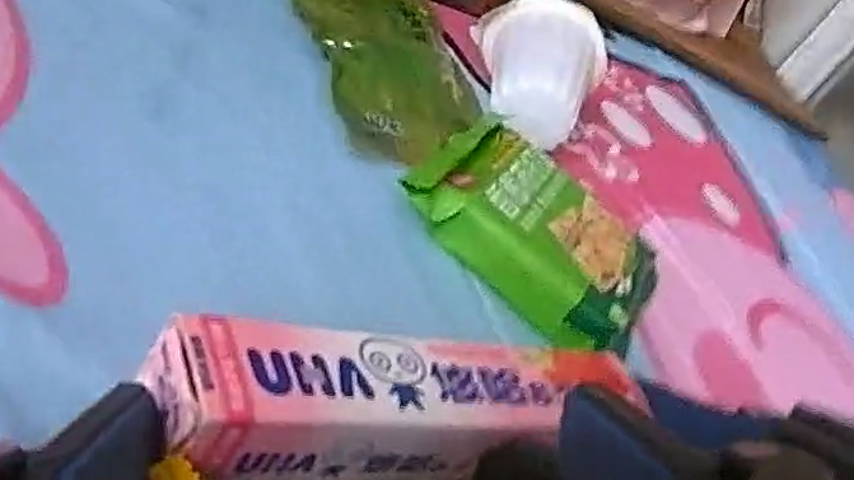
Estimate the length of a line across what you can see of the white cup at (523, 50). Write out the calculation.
Real size ≈ 4.6 cm
Opposite edges: (481, 19), (588, 97)
Apparent size = √((588 − 481)² + (97 − 19)²) = 132 px
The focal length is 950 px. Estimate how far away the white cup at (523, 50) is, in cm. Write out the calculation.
Depth = focal length × real size / apparent size = 950 × 4.6 / 132 = 33.1 cm
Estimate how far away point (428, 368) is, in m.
0.167
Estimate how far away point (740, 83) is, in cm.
54.7
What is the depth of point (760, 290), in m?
0.355
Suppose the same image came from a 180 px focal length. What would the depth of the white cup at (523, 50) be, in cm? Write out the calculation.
Depth = focal length × real size / apparent size = 180 × 4.6 / 132 = 6.3 cm
